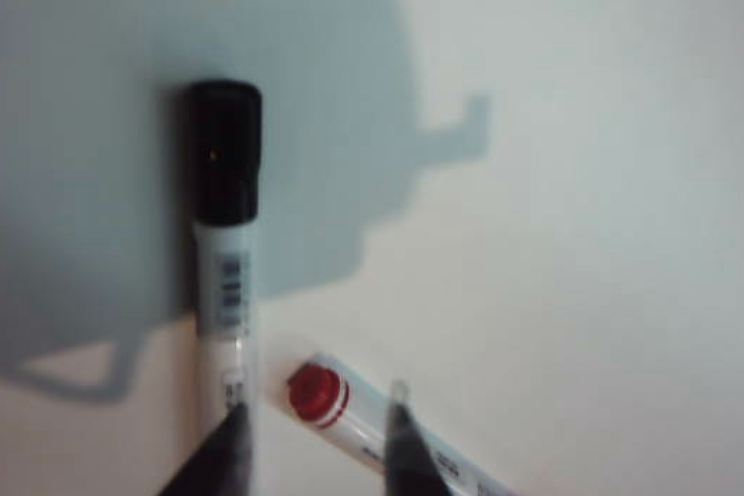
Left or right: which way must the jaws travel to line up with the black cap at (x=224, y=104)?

left

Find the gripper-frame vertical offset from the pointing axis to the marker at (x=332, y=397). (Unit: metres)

down: 0.061 m

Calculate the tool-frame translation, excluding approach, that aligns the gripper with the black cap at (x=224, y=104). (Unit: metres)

left: 0.025 m, up: 0.025 m

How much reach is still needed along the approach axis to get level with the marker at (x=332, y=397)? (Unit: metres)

0.060 m

